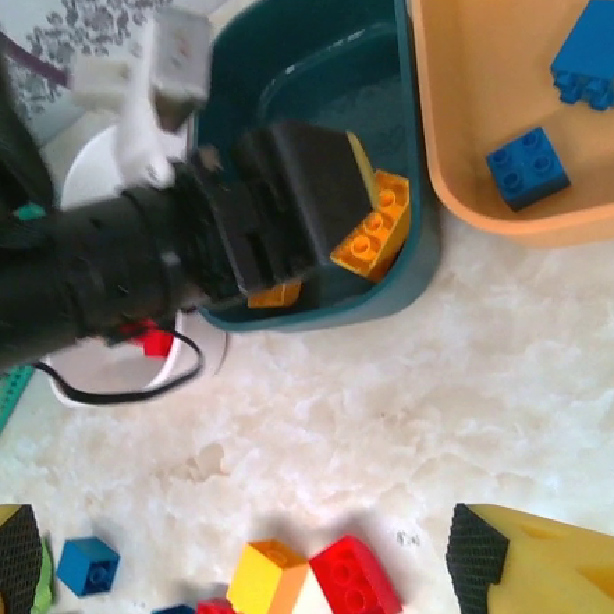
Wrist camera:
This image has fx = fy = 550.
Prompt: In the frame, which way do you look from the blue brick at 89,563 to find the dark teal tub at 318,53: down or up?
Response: up

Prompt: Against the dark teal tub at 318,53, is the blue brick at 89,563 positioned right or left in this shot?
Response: left

